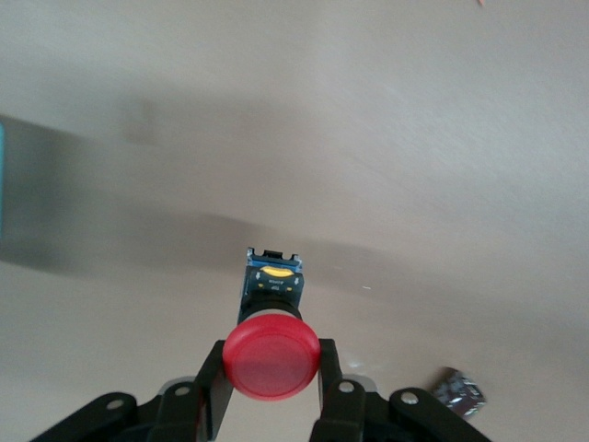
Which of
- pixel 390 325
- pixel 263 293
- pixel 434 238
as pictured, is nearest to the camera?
pixel 263 293

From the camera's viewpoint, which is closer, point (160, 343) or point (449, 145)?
point (449, 145)

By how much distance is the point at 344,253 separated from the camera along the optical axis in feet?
0.88

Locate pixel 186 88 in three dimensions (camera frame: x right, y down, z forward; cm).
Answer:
(-7.4, -9.0, 23.6)

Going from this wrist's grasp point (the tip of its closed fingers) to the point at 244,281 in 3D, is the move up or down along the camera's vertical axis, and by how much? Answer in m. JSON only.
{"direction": "up", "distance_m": 0.034}

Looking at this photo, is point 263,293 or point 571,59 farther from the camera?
point 571,59

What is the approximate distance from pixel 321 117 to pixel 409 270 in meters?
0.13

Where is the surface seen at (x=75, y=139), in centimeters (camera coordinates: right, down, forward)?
(-15.4, -6.0, 24.7)

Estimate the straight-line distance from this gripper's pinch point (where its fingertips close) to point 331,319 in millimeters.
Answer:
127

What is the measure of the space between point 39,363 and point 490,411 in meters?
0.39

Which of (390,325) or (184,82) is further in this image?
(390,325)

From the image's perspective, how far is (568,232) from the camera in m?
0.26

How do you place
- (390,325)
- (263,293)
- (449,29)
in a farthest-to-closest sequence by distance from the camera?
(390,325) > (449,29) > (263,293)

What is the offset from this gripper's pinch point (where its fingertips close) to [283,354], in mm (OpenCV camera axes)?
(5, -13, -28)

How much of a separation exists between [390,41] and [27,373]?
389 millimetres

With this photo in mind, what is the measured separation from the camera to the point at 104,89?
237 mm

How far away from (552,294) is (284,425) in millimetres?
249

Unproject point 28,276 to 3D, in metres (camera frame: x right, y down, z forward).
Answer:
(-0.212, 0.041, 0.278)

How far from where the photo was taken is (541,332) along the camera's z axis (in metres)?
0.29

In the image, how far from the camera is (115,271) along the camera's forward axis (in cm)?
27.5

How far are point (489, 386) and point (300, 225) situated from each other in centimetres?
21.6

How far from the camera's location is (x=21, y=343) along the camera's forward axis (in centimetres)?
29.6

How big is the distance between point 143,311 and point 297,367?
0.635 feet

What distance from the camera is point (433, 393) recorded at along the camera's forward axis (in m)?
0.30

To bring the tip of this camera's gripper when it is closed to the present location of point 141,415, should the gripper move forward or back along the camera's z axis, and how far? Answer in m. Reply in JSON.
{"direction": "back", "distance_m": 0.054}

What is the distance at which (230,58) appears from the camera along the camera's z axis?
0.23 meters

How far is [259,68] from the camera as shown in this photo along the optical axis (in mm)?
232
